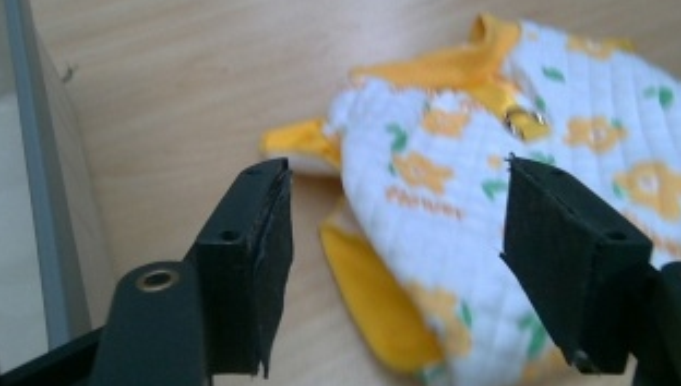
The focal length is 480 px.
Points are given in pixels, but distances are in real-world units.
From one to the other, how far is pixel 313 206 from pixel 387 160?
48 millimetres

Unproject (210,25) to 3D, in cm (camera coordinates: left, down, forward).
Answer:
(9.2, -11.9, 33.1)

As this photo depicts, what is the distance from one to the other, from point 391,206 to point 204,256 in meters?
0.125

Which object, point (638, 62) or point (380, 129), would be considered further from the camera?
point (638, 62)

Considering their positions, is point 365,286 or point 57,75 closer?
point 365,286

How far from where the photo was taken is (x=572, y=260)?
7.5cm

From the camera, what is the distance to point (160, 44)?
318mm

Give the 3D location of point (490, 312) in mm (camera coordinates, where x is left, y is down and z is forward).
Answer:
(-51, 40, 161)

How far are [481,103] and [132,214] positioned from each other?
18.8 cm

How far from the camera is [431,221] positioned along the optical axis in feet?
0.606

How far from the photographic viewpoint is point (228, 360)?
0.076 m

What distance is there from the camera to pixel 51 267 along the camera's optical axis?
4.64 inches

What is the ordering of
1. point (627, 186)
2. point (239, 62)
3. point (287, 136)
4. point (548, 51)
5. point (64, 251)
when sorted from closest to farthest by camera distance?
1. point (64, 251)
2. point (627, 186)
3. point (287, 136)
4. point (548, 51)
5. point (239, 62)

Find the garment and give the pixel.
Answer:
(562, 158)

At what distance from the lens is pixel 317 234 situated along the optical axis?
0.746ft

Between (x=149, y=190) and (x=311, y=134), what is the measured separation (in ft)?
0.288

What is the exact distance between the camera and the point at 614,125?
9.03 inches

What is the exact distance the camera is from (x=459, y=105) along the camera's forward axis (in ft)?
0.809
